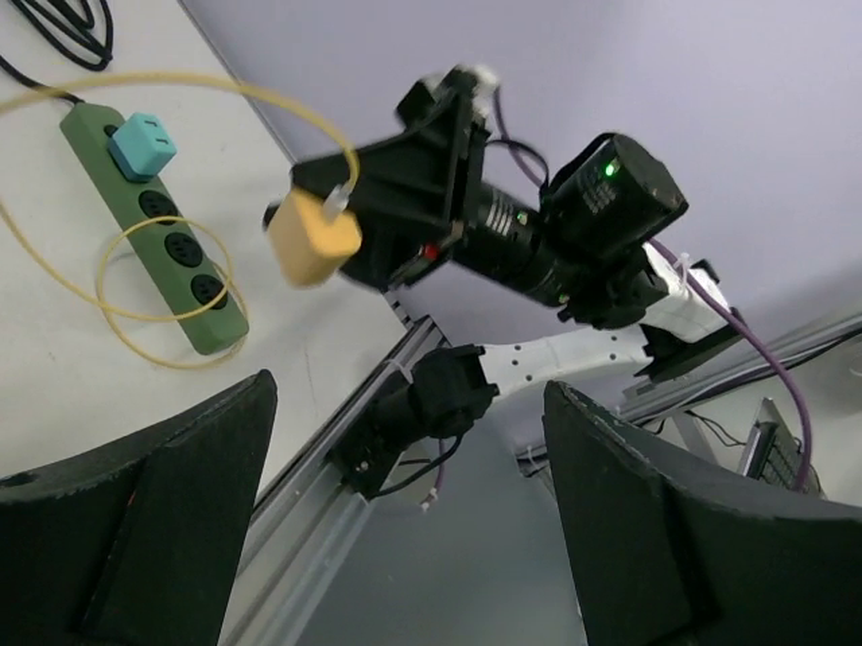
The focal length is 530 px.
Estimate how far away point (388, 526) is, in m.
0.56
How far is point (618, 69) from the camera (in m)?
0.67
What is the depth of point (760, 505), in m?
0.06
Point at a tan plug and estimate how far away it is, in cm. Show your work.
Location: (313, 245)
Edges: (269, 222), (346, 260)
Apparent size = sqrt((346 - 269)**2 + (260 - 222)**2) = 86 px
Physical size ~ 4.2 cm
Distance from the camera = focal length * physical size / apparent size = 530 * 4.2 / 86 = 25.9 cm
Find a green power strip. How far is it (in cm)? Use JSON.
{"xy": [183, 275], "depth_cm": 46.5}
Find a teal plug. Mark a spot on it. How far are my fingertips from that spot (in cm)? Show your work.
Where the fingertips would meet: at (408, 389), depth ~ 14.9 cm
Teal plug: at (142, 148), depth ~ 44.3 cm
Forward = object depth - fingertip depth = 44.3 - 14.9 = 29.4 cm
Right of the fingertips ~ -23.8 cm
Down from the fingertips ~ -16.9 cm
Total distance = sqrt(forward**2 + right**2 + down**2) = sqrt(29.4**2 + (-23.8)**2 + (-16.9)**2) = 41.4 cm
